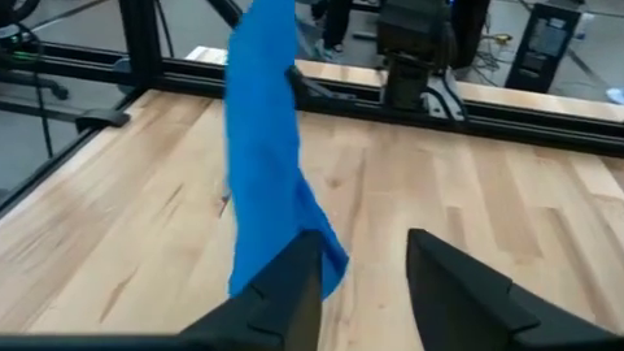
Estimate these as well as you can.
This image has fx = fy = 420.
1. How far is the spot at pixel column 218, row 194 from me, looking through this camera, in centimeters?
43 centimeters
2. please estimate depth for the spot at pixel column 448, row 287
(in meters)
0.08 meters
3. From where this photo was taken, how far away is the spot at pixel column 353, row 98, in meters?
0.59 meters
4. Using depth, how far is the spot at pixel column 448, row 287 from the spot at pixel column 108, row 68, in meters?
0.65 meters
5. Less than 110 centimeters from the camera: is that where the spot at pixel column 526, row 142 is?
yes
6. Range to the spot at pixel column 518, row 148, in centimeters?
54 centimeters
